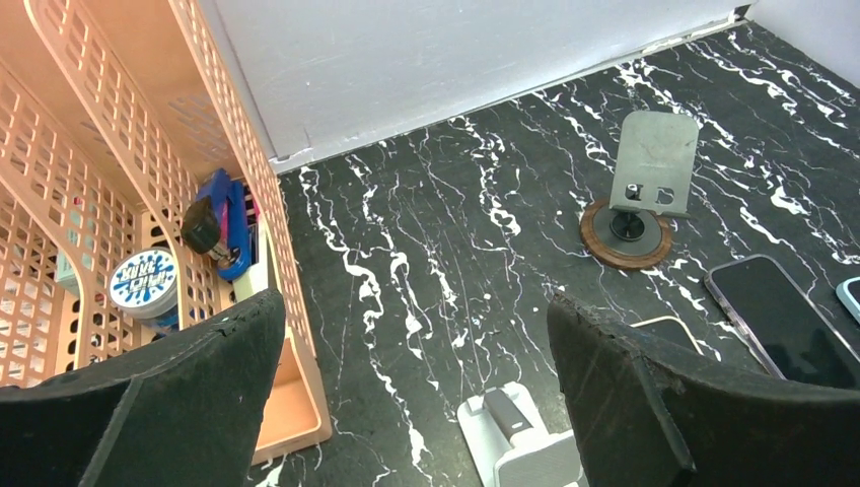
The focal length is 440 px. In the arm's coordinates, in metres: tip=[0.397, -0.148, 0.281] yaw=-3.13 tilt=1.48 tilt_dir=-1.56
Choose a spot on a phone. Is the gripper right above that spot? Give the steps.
Phone: at (801, 349)
Where the gripper would land: (429, 447)
Error right in the picture ≈ 0.336 m
Error up in the picture ≈ 0.075 m
Picture right, in the arm's axes = (cos(yaw), sin(yaw)) = (cos(-3.13), sin(-3.13)) = (-1.000, -0.012)
Picture up, in the arm's axes = (-sin(yaw), cos(yaw)) = (0.012, -1.000)
Move = error right × picture right + error up × picture up = 0.336 × (-1.000, -0.012) + 0.075 × (0.012, -1.000) = (-0.335, -0.079) m
New position = tip + move = (0.397, -0.148) + (-0.335, -0.079) = (0.062, -0.227) m
Distance to move = √((-0.335)² + (-0.079)²) = 0.344 m
Lined up (within 0.02 m)? 0.344 ≥ 0.02, so no
